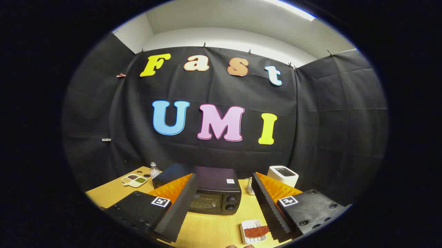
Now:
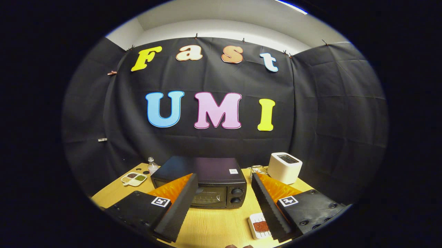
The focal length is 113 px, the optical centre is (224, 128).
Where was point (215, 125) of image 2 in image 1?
[217, 137]
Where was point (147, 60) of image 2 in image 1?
[156, 67]
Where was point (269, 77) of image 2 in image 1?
[272, 91]
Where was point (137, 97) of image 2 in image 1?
[144, 103]
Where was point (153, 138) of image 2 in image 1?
[156, 144]
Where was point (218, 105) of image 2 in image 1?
[221, 118]
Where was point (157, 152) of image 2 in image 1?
[160, 158]
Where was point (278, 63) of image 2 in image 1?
[282, 76]
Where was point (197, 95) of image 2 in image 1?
[201, 106]
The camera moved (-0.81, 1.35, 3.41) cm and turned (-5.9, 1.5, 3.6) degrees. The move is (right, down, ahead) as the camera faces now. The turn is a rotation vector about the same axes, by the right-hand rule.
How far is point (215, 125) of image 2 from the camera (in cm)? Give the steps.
In image 1: (217, 137)
Lens distortion: small
Without the rotation = (217, 137) rotated by (5.9, -1.5, -3.6) degrees = (214, 126)
Parallax in x = 214 - 215 = -1 px, too small to triangulate
Depth ~ 84.6 cm
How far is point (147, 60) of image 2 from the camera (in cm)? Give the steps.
In image 1: (156, 67)
Lens distortion: too large to triangulate
Depth ~ 65.3 cm
